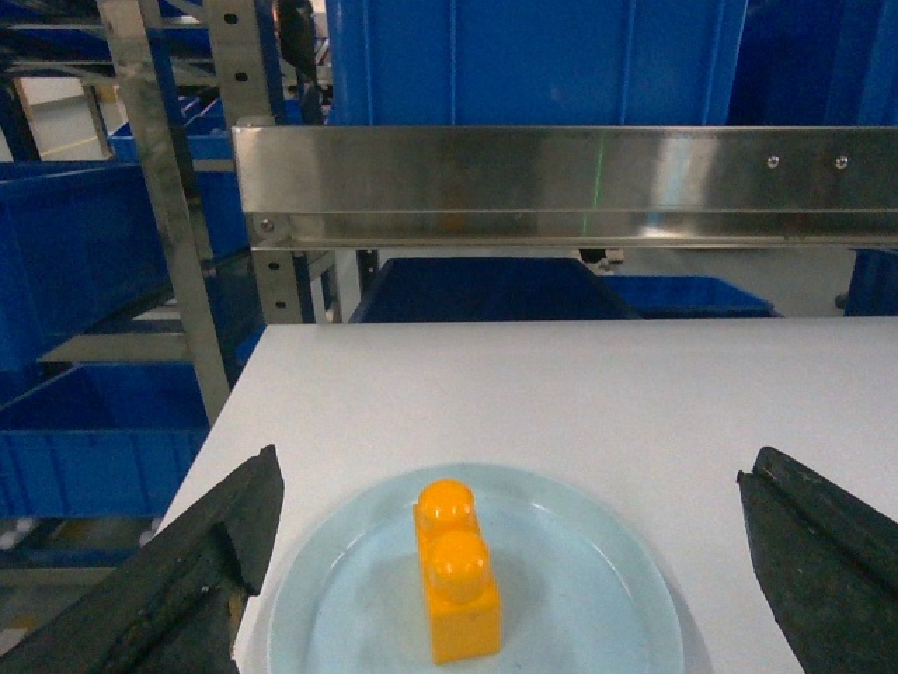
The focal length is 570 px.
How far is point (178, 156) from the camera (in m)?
0.571
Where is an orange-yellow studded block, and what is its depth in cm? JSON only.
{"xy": [463, 604], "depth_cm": 23.4}
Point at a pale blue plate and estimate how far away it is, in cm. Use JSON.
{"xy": [587, 607], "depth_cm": 27.3}
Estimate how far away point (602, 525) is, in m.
0.305
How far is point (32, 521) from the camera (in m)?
1.026
